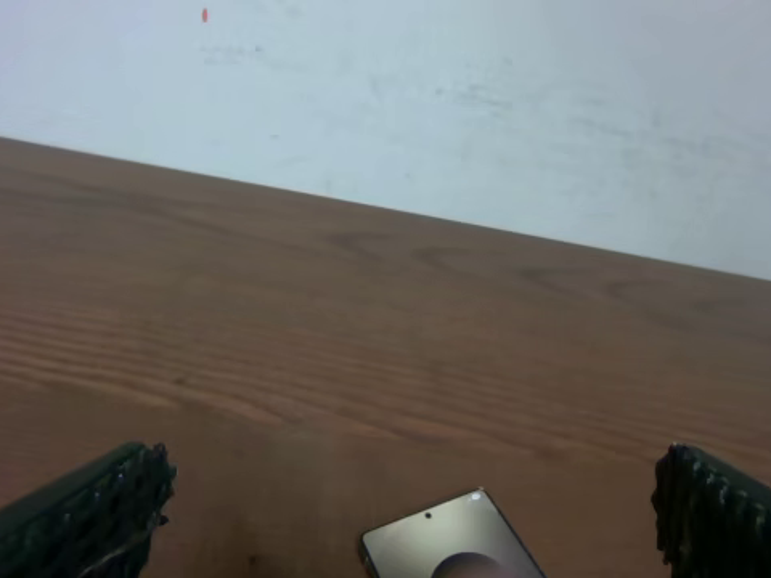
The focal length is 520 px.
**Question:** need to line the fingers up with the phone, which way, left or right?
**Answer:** right

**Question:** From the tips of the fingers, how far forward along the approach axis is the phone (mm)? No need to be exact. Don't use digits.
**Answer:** one hundred nine millimetres

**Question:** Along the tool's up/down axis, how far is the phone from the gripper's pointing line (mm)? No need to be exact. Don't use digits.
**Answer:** down one hundred fifty-seven millimetres

